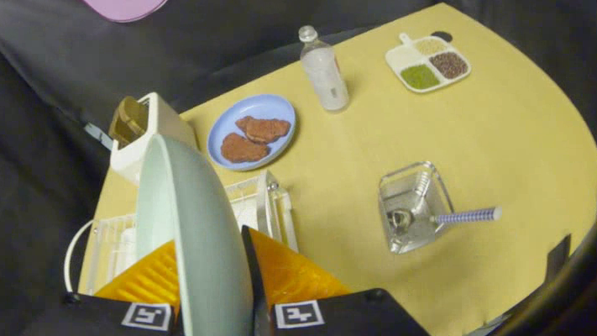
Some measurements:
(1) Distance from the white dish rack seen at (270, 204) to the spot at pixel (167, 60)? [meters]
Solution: In the real scene, the spot at pixel (167, 60) and the white dish rack seen at (270, 204) are separated by 0.653 m, point to point.
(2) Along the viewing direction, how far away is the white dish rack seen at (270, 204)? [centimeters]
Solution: Measured from the camera, the white dish rack seen at (270, 204) is 43.3 cm away.
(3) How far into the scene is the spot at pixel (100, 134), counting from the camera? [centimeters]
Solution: Relative to the camera, the spot at pixel (100, 134) sits at a depth of 79.6 cm.
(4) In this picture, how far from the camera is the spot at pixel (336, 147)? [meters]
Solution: The camera sees the spot at pixel (336, 147) at a depth of 0.504 m.
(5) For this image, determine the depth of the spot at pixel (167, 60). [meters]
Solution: From the viewpoint of this photo, the spot at pixel (167, 60) is 0.734 m away.
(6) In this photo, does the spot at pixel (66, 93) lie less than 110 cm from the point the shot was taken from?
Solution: Yes
